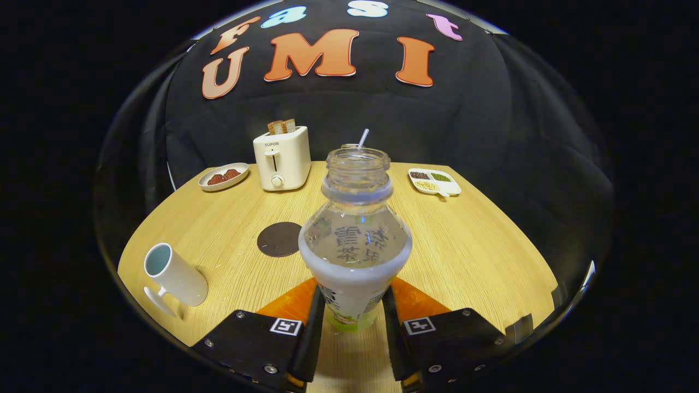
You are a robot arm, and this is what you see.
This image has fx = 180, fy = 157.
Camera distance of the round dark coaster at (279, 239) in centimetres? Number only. 27.5
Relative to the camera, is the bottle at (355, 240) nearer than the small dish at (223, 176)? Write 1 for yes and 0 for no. 1
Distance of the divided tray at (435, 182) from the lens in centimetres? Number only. 48.3
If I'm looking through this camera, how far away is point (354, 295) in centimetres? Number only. 8.7
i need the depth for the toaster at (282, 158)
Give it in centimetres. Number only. 38.0
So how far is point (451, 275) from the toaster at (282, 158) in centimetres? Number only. 42.7
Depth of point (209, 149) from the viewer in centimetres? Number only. 63.4
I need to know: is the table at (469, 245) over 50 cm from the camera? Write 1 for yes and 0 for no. 0
